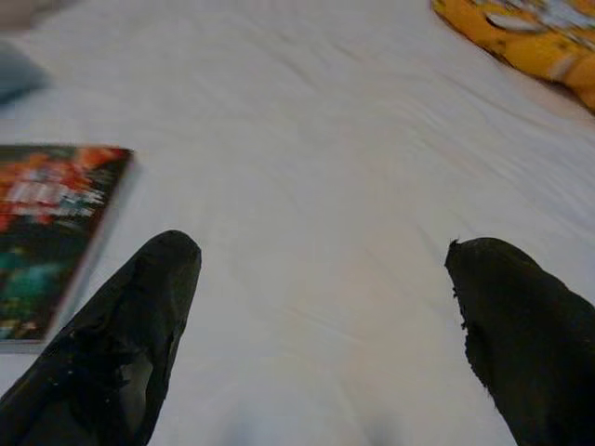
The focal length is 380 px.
**Question:** What's the camera's distance to the spot at (110,104)? A rough figure will do.
**Answer:** Around 48 centimetres

**Question:** Depth estimate for the spot at (504,95), please. A rough figure will do.
**Answer:** Around 54 centimetres

**Question:** How far are the spot at (512,272) and the spot at (181,59) from each other? A rough figure will do.
**Answer:** Around 61 centimetres

